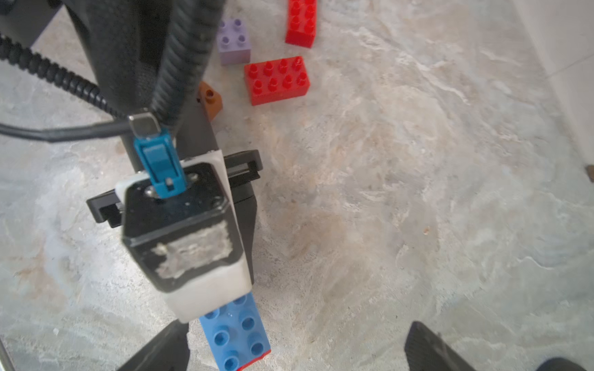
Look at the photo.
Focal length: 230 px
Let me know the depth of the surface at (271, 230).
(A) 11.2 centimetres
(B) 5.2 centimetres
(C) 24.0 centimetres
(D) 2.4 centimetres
C

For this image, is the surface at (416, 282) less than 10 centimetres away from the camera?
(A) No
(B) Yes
A

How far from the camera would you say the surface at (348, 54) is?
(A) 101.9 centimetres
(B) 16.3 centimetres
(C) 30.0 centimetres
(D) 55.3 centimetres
C

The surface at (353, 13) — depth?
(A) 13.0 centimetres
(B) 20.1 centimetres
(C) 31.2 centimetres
C

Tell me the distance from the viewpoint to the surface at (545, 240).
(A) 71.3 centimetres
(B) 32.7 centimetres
B

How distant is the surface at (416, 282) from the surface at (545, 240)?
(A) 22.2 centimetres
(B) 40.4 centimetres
A

